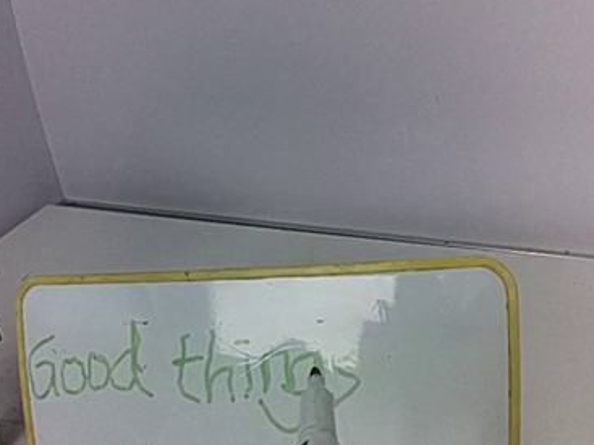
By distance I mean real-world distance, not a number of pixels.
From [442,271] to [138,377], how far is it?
0.582 ft

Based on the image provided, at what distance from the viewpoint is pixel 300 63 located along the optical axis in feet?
2.167

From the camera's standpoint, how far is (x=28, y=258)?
75.6 centimetres

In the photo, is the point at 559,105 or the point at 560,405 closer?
the point at 560,405

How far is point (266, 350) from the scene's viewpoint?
0.287 metres

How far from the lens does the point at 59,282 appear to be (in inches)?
12.26

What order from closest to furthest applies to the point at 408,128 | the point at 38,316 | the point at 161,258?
the point at 38,316, the point at 408,128, the point at 161,258

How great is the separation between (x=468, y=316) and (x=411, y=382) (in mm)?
44

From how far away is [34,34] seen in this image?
0.819m

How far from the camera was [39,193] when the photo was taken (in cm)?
93.0

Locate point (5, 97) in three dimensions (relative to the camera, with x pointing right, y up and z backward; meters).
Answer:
(-0.491, 0.209, -0.838)

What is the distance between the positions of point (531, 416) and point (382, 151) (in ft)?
1.213

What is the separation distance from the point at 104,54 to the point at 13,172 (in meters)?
0.276

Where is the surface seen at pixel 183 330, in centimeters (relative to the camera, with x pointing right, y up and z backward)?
(-6.2, -5.9, -29.6)

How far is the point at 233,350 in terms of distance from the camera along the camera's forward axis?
291mm

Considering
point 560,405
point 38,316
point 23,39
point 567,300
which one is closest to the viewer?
point 38,316

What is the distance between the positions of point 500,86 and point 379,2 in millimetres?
163

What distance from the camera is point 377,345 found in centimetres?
27.7

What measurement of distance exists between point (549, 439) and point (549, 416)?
24 millimetres

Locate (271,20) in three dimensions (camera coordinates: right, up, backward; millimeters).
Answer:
(-32, 245, -647)

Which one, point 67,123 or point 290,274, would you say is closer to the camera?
point 290,274

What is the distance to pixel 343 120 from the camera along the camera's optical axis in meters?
0.673

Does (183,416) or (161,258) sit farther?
(161,258)
